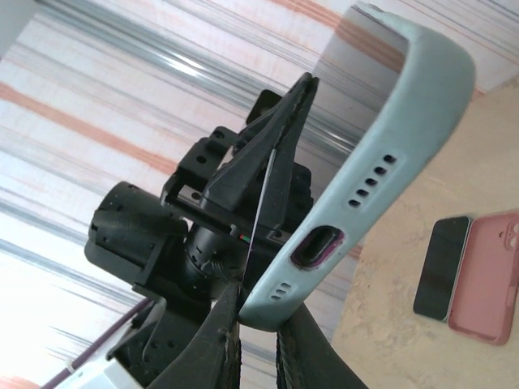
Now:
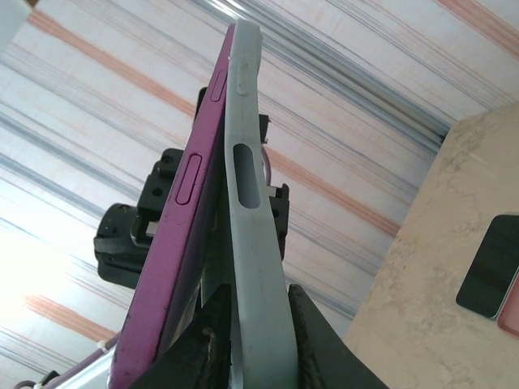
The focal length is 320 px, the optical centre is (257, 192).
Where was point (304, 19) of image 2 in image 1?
[245, 65]
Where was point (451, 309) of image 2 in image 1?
[411, 319]
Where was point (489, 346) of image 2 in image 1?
[445, 349]
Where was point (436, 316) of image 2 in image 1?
[399, 329]
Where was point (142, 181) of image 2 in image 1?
hidden
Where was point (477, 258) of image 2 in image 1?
[426, 265]
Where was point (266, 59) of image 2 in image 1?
[215, 104]
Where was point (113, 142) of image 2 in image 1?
[70, 195]
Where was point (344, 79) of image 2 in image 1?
hidden
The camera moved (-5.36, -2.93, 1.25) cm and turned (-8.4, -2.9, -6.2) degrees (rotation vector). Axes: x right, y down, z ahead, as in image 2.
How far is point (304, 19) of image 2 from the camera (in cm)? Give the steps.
Same point in image 1: (245, 65)
Lens distortion: small
With the camera's turn undone = (245, 65) rotated by (8.4, 2.9, 6.2) degrees = (278, 7)
Shift in x = 278 − 304 = -26 px
Pixels from centre = 278 − 257 = 21 px
Depth = (focal length × move right − pixels from centre × move ahead) / shift = (320 × (-5.36) − 21 × 1.25) / (-26) = (-1715.2 − 26.25) / (-26) = -1741.45 / (-26) = 67.0 cm
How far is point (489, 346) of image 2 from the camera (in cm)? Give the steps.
Same point in image 1: (445, 349)
Lens distortion: small
With the camera's turn undone = (445, 349) rotated by (8.4, 2.9, 6.2) degrees = (439, 317)
Shift in x = 439 − 489 = -50 px
Pixels from centre = 439 − 257 = 182 px
Depth = (focal length × move right − pixels from centre × move ahead) / shift = (320 × (-5.36) − 182 × 1.25) / (-50) = (-1715.2 − 227.5) / (-50) = -1942.7 / (-50) = 38.9 cm
